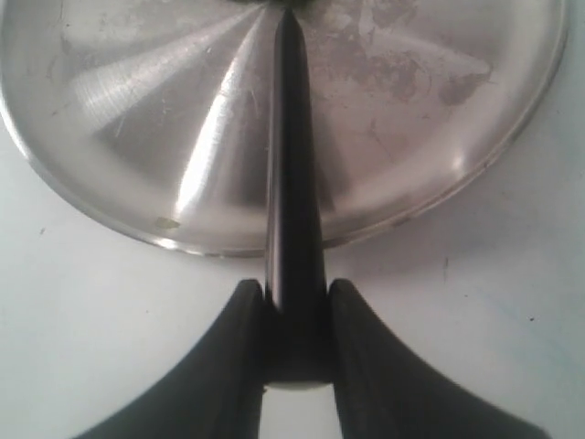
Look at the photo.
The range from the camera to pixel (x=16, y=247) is 20.0 cm.
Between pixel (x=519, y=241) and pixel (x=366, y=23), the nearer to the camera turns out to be pixel (x=519, y=241).
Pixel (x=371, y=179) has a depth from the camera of 18.5 cm.
